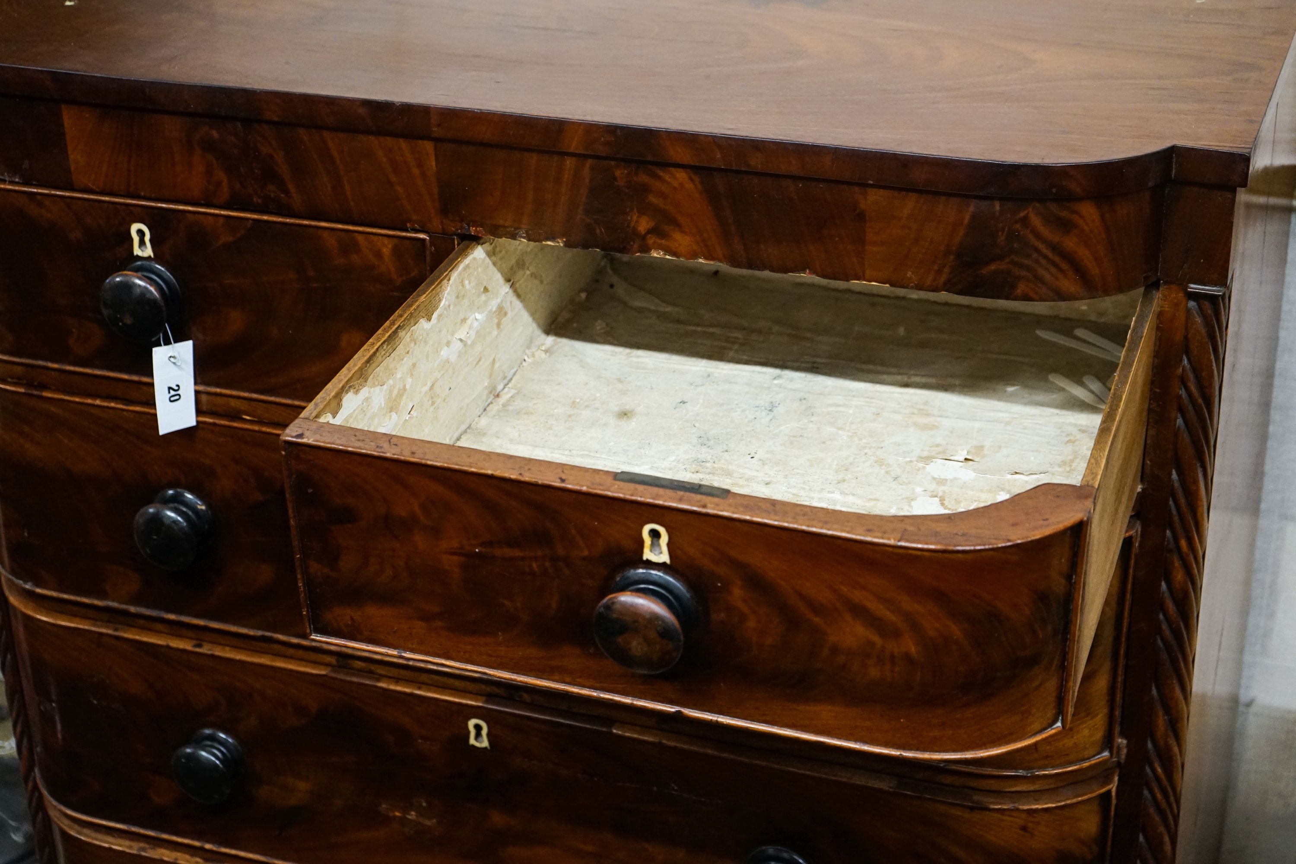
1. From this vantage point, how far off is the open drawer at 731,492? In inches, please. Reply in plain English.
Along the camera's viewing axis, the open drawer at 731,492 is 45.2 inches out.
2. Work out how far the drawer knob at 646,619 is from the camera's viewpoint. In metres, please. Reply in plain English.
In this image, the depth of the drawer knob at 646,619 is roughly 1.160 metres.
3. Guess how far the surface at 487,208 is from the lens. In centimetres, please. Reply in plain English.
The camera is separated from the surface at 487,208 by 134.4 centimetres.
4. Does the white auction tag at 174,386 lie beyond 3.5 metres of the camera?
No
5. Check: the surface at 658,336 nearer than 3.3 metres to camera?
Yes
